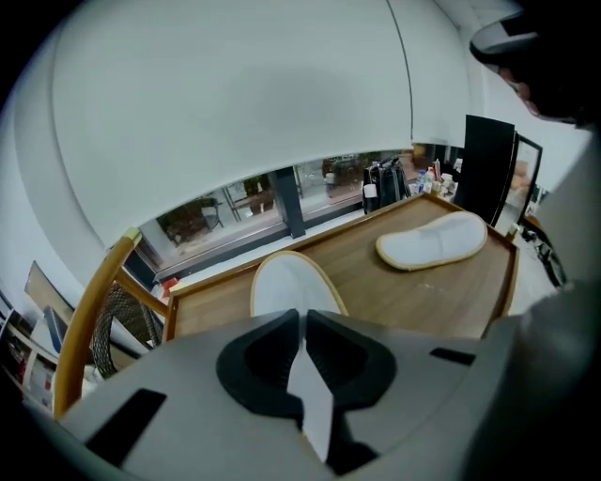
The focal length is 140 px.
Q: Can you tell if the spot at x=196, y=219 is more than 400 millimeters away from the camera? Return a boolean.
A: true
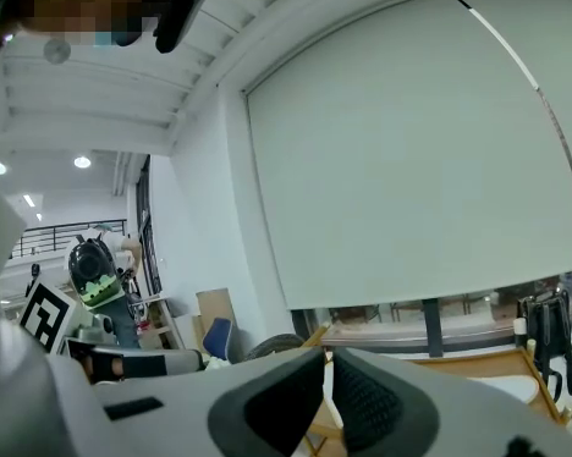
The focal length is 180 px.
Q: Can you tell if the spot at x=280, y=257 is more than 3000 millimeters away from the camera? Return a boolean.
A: false
